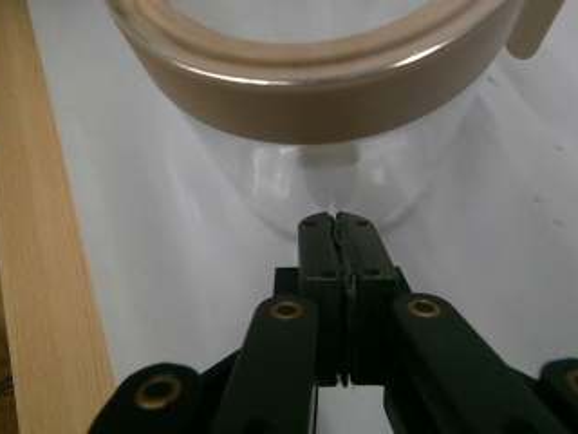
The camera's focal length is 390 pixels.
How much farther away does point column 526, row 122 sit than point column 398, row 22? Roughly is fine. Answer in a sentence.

Seen from the camera, point column 526, row 122 lies further off than point column 398, row 22 by about 9 centimetres.

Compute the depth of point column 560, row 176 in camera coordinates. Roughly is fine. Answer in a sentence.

The depth of point column 560, row 176 is 14 centimetres.

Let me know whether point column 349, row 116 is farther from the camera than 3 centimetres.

Yes

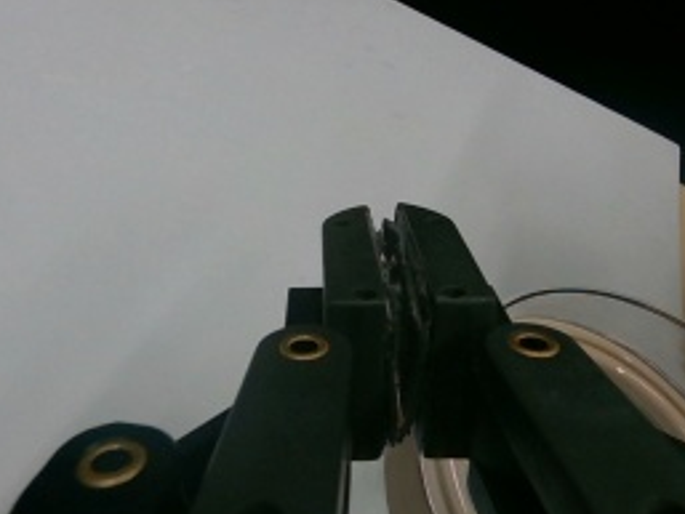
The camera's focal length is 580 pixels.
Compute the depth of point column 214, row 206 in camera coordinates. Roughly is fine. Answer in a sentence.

The depth of point column 214, row 206 is 26 centimetres.

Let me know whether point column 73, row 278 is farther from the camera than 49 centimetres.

No

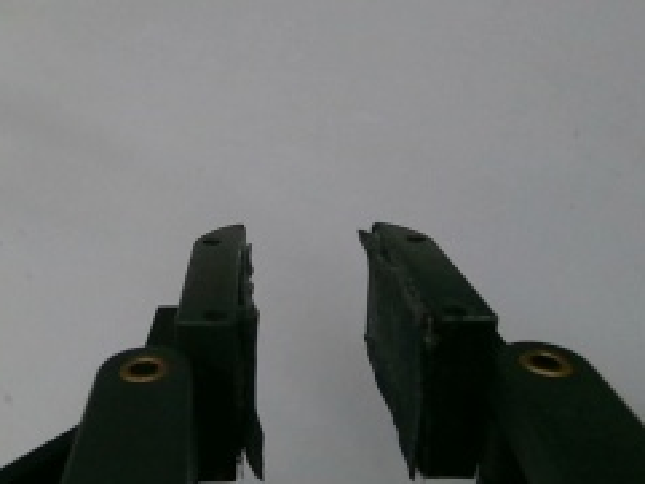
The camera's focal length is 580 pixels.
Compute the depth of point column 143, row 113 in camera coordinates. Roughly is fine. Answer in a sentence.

The depth of point column 143, row 113 is 24 centimetres.

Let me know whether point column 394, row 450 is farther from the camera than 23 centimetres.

No

